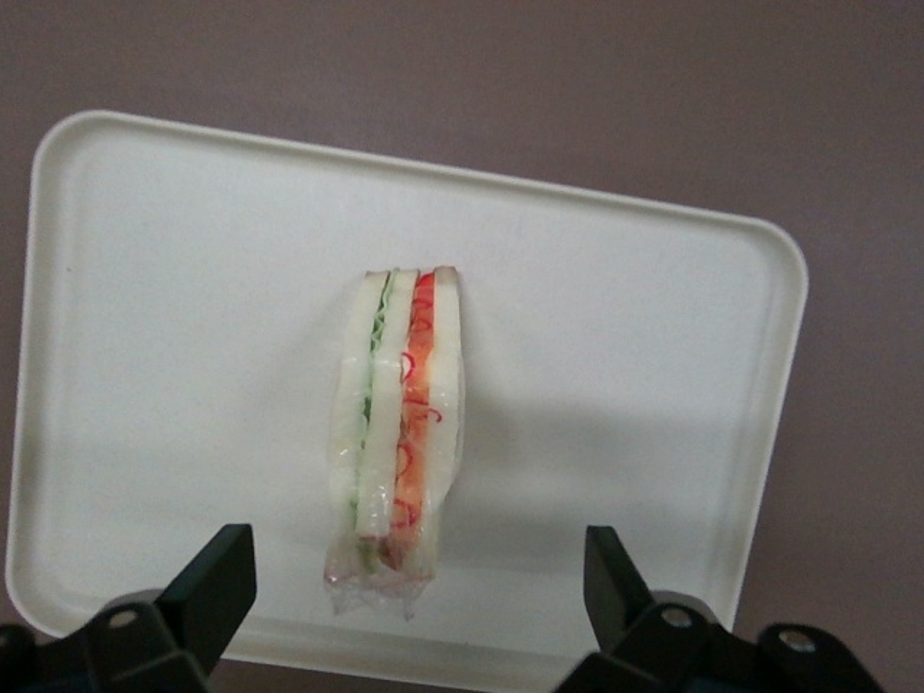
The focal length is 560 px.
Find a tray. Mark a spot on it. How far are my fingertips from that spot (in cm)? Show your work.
Where the fingertips would meet: at (424, 533), depth ≈ 16.3 cm
Tray: at (620, 361), depth ≈ 28.9 cm
Forward = object depth - fingertip depth = 28.9 - 16.3 = 12.6 cm
Right of the fingertips ≈ 9.2 cm
Down from the fingertips ≈ -4.8 cm
Straight-line distance = √(forward² + right² + down²) = √(12.6² + 9.2² + (-4.8)²) = 16.3 cm
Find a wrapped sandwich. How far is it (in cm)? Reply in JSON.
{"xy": [399, 432], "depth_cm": 21.3}
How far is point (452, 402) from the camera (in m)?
0.224
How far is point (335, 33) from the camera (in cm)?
27.0
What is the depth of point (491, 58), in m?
0.273
